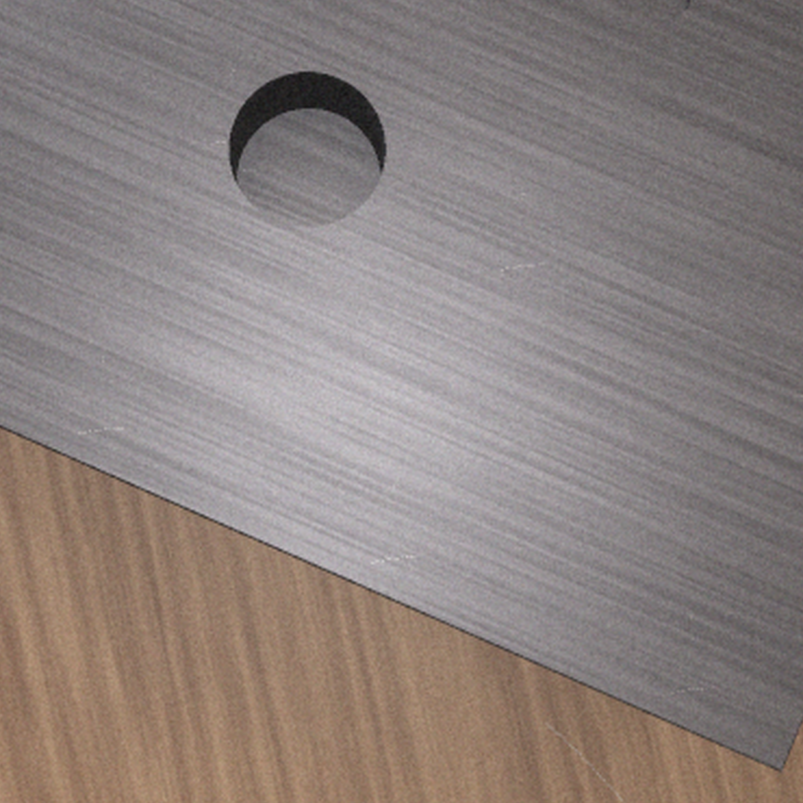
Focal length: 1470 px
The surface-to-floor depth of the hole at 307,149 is 3 centimetres.
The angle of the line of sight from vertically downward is 5°.
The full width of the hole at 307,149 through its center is 3 centimetres.
